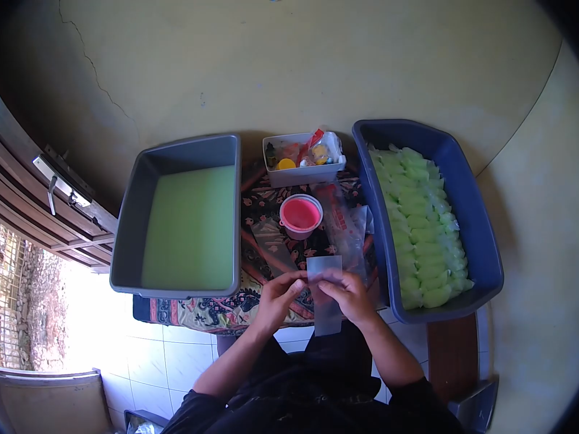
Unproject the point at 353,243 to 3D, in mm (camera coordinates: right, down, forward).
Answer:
(149, 60, 505)

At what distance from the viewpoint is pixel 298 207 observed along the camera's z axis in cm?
48.1

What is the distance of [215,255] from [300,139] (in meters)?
0.364

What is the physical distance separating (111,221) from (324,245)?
691mm

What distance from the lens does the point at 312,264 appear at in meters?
0.370

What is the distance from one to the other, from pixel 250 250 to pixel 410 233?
0.374 m

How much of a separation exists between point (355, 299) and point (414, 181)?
1.262 ft

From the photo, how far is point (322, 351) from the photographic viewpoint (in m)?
0.534

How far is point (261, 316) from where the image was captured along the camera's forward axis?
0.347 meters

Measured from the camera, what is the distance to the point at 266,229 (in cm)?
53.3

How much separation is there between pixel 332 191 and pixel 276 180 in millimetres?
151

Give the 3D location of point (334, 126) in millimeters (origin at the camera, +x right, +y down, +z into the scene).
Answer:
(121, -242, 552)

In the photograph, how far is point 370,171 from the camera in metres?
0.438

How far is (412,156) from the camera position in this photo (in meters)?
0.564

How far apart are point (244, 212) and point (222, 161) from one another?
0.518ft

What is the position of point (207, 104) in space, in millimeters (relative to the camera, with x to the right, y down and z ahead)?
(-183, -259, 436)

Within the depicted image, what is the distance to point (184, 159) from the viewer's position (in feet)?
1.797

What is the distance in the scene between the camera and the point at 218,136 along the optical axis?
19.87 inches
